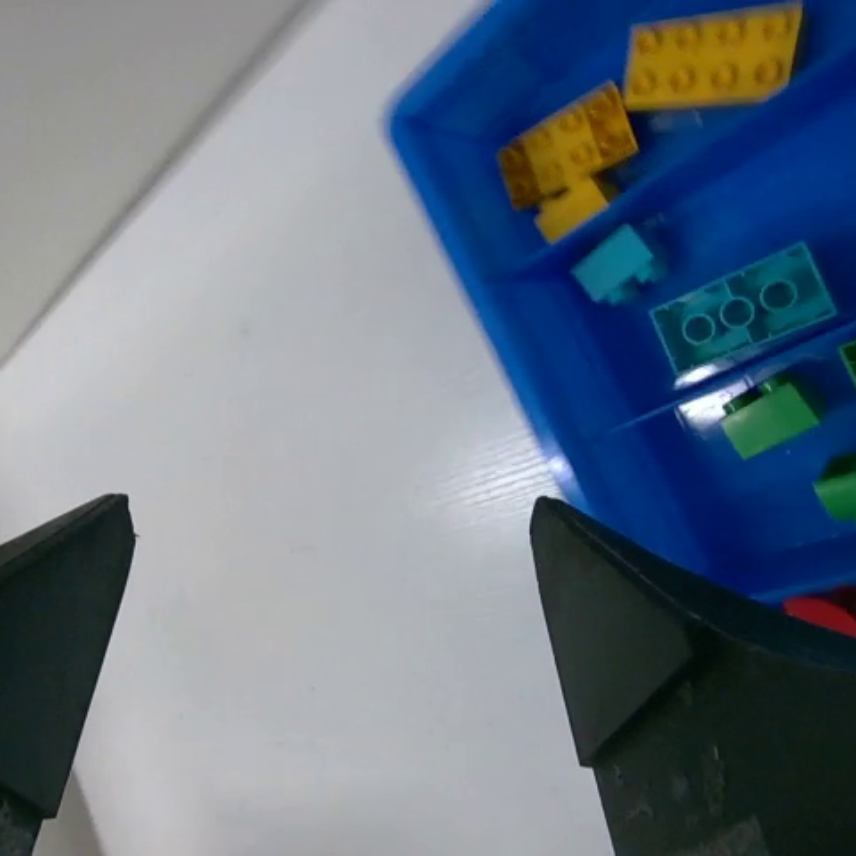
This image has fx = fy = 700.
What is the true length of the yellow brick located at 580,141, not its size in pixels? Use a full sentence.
Judging from the image, the yellow brick located at 580,141 is about 6.2 cm long.
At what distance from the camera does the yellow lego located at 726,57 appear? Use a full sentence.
The distance between the lens and the yellow lego located at 726,57 is 28.3 cm.
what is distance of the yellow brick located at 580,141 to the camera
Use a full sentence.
Seen from the camera, the yellow brick located at 580,141 lies at a depth of 32.4 cm.
